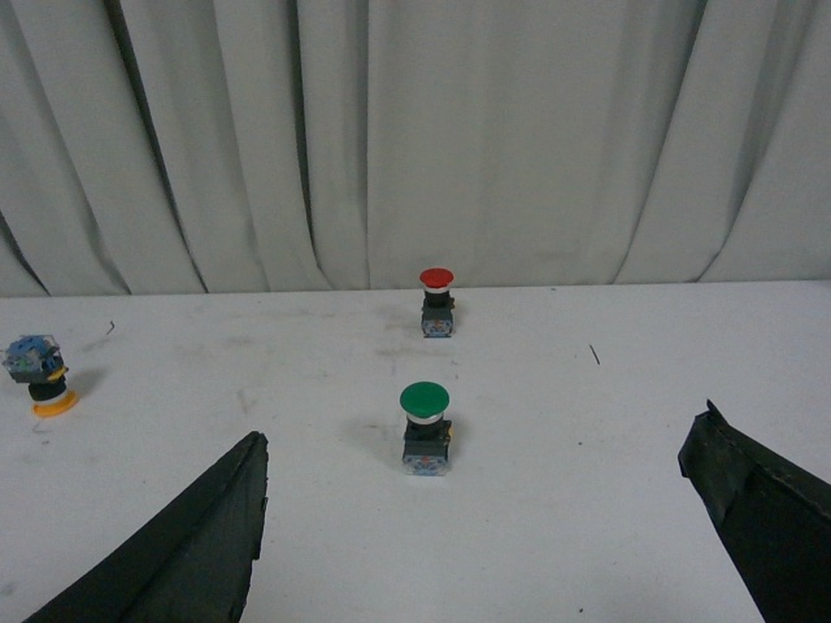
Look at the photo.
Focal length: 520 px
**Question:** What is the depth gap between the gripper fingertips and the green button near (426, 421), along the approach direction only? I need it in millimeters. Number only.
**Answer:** 222

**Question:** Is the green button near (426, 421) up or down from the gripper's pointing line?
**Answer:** down

